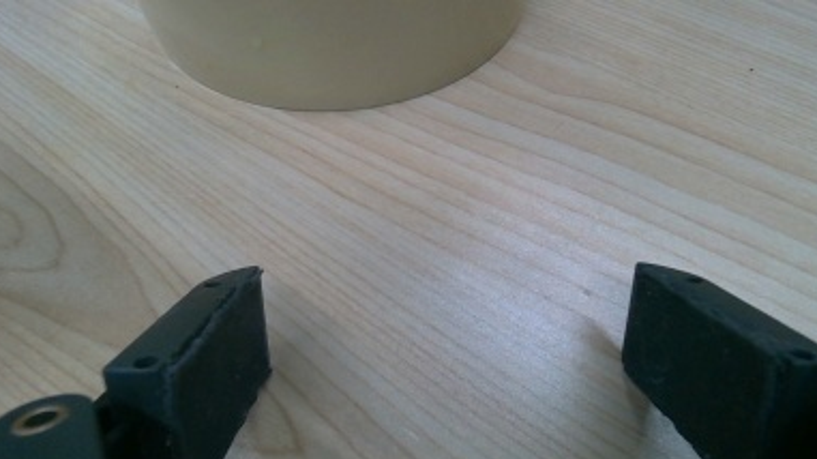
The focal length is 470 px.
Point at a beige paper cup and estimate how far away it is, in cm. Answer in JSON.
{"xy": [292, 54], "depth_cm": 11.9}
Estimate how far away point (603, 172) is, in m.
0.13
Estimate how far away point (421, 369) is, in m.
0.10
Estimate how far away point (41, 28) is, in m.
0.15
